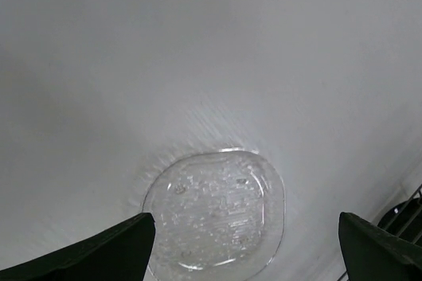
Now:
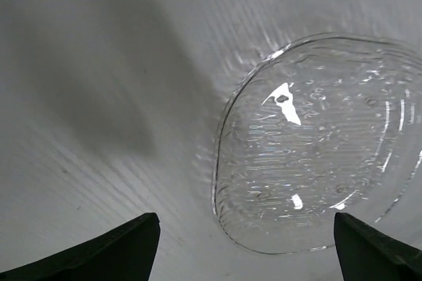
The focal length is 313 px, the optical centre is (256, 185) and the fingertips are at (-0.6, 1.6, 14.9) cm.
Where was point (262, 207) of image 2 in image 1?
[186, 262]
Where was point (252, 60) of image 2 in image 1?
[156, 173]
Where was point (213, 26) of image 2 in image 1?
[129, 161]
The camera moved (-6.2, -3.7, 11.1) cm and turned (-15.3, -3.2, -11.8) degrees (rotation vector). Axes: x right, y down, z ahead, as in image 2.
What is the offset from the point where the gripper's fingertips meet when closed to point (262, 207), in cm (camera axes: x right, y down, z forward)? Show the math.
Match in image 1: (186, 262)
Lens distortion: small
With the camera's turn undone = (186, 262) rotated by (15.3, 3.2, 11.8) degrees = (200, 164)
Shift in x = 200 - 262 = -62 px
Pixels from centre = 200 - 256 = -56 px
Depth = (focal length * move right - pixels from centre * move ahead) / shift = (313 * (-6.2) - (-56) * 11.1) / (-62) = (-1940.6 - (-621.6)) / (-62) = -1319 / (-62) = 21.3 cm
Right of the camera = (x - centre x) * depth / focal length = (262 - 256) * 21.3 / 313 = 0.4 cm
Down from the camera = (y - centre y) * depth / focal length = (207 - 185) * 21.3 / 313 = 1.5 cm
Offset = (right, down, depth) - fingertips = (0.4, 1.5, 21.3) - (-0.6, 1.6, 14.9) = (1.0, -0.1, 6.4) cm
Would the fingertips close on that exact spot? no
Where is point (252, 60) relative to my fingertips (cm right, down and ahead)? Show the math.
Match in image 1: (156, 173)
Lens distortion: small
With the camera's turn undone = (156, 173) rotated by (15.3, 3.2, 11.8) degrees = (183, 68)
Shift in x = 183 - 252 = -69 px
Pixels from centre = 183 - 256 = -73 px
Depth = (focal length * move right - pixels from centre * move ahead) / shift = (313 * (-6.2) - (-73) * 11.1) / (-69) = (-1940.6 - (-810.3)) / (-69) = -1130.3 / (-69) = 16.4 cm
Right of the camera = (x - centre x) * depth / focal length = (252 - 256) * 16.4 / 313 = -0.2 cm
Down from the camera = (y - centre y) * depth / focal length = (60 - 185) * 16.4 / 313 = -6.5 cm
Offset = (right, down, depth) - fingertips = (-0.2, -6.5, 16.4) - (-0.6, 1.6, 14.9) = (0.4, -8.1, 1.5) cm
Would the fingertips close on that exact spot? no
